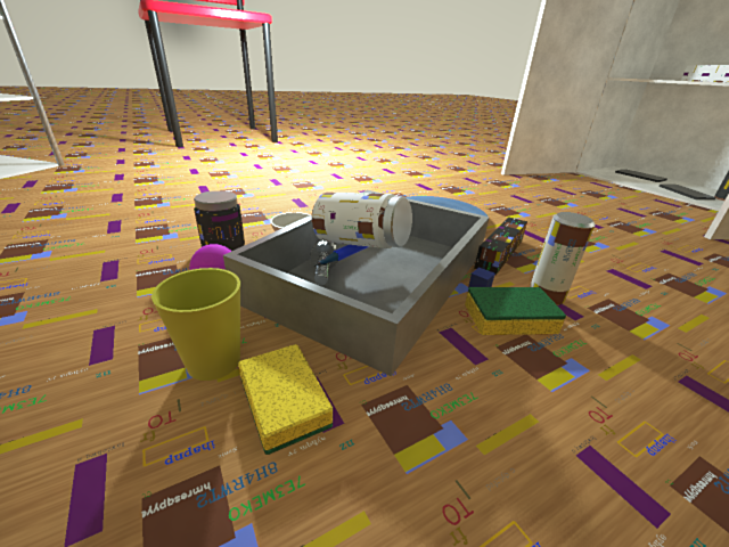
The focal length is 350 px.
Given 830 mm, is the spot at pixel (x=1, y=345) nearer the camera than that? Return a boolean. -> True
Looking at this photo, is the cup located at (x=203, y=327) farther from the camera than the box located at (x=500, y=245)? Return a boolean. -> False
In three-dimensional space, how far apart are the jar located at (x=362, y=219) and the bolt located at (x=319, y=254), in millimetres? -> 118 mm
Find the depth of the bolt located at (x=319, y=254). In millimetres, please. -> 580 mm
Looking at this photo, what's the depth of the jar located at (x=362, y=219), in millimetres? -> 497 mm
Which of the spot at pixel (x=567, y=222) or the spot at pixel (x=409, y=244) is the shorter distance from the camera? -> The spot at pixel (x=567, y=222)
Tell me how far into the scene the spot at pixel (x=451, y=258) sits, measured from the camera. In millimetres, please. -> 498 mm
